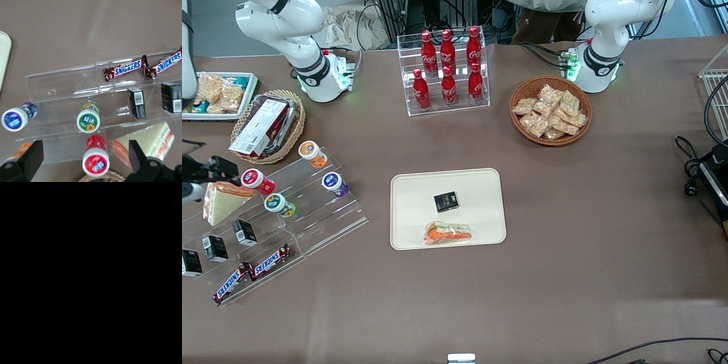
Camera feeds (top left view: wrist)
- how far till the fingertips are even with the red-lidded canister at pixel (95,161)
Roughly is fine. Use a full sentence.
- To be level with the red-lidded canister at pixel (95,161), the gripper must still advance 13 cm.
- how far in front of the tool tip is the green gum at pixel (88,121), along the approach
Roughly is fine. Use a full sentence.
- Looking down the gripper's axis, the fingertips are behind the green gum at pixel (88,121) by 18 cm.
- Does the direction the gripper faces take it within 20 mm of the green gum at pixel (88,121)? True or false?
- False.
